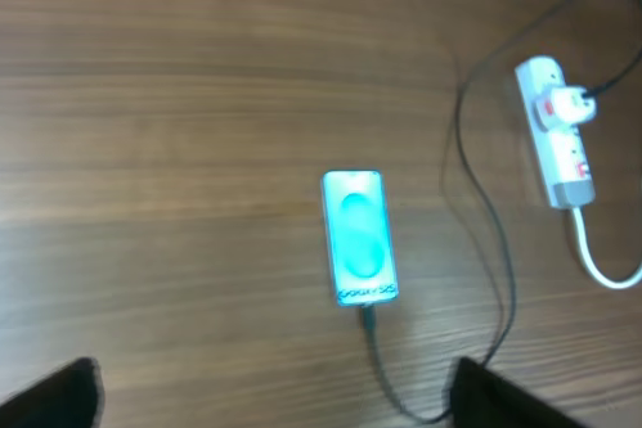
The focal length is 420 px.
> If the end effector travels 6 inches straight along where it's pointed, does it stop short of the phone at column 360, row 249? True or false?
true
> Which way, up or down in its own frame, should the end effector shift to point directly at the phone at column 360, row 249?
down
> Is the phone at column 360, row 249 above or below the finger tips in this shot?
above
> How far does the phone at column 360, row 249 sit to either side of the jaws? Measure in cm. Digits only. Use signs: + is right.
9.0
